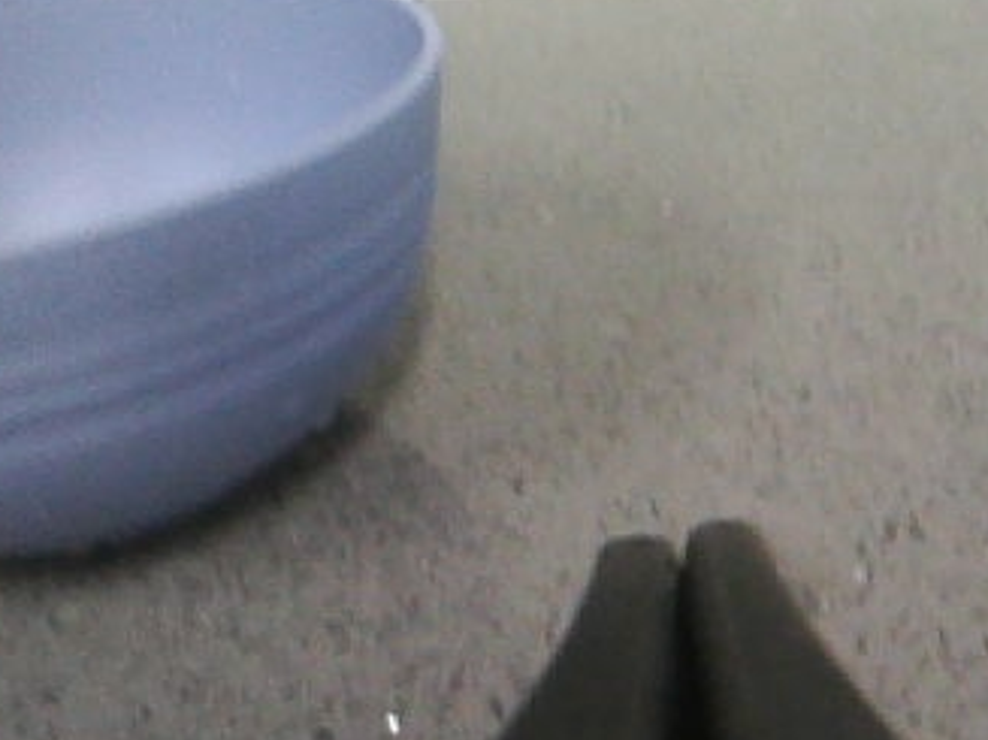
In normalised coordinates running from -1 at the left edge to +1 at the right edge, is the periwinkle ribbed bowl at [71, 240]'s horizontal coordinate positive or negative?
Negative

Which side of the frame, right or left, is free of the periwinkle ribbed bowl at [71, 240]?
Right

